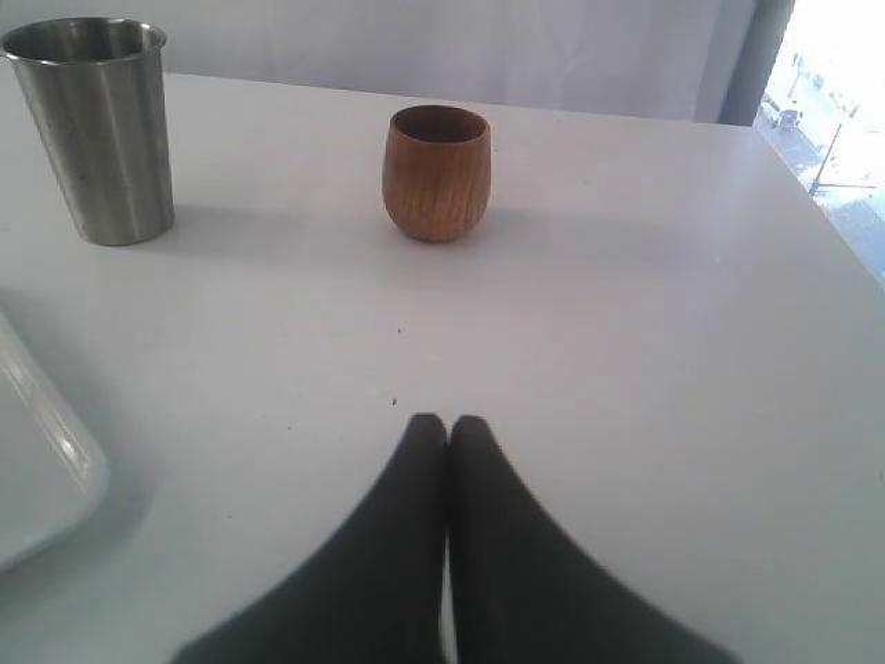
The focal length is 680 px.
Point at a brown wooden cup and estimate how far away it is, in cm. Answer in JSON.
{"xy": [436, 170], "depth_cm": 43.5}
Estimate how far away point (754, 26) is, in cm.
76.2
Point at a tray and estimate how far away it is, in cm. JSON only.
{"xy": [35, 464], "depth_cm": 30.8}
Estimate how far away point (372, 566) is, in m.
0.072
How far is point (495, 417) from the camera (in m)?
0.352
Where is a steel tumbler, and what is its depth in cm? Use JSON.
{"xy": [94, 127], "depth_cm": 40.1}
